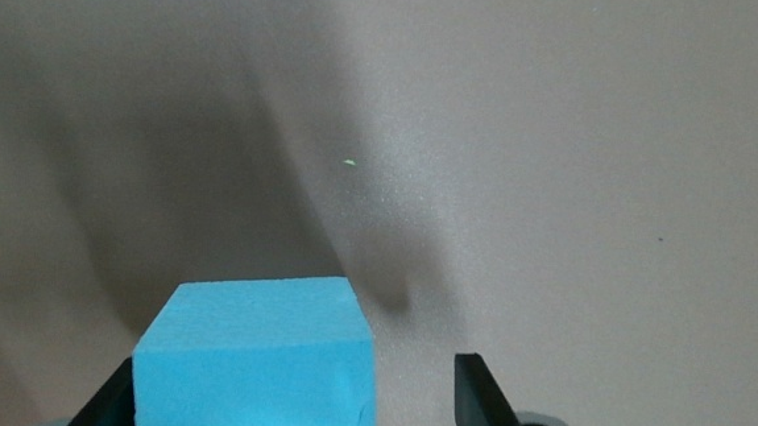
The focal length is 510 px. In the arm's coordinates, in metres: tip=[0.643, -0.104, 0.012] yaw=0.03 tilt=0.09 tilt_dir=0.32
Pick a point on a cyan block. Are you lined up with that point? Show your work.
Cyan block: at (255, 387)
Going straight down, the gripper lands at: (305, 363)
Offset right in the image ≈ -0.014 m
Offset up in the image ≈ 0.015 m, ignoring height (the point only appears below the landing spot because of the viewpoint)
Image right, in the arm's axes = (cos(yaw), sin(yaw)) = (cos(0.03), sin(0.03)) = (1.000, 0.030)
Image up, in the arm's axes = (-sin(yaw), cos(yaw)) = (-0.030, 1.000)
Move = offset right * image right + offset up * image up = -0.014 * (1.000, 0.030) + 0.015 * (-0.030, 1.000) = (-0.014, 0.015) m
Goal = tip + move = (0.643, -0.104) + (-0.014, 0.015) = (0.629, -0.089) m
Length of the move = sqrt((-0.014)^2 + 0.015^2) = 0.021 m
Lined up (within 0.02 m)? 0.021 >= 0.02, so no
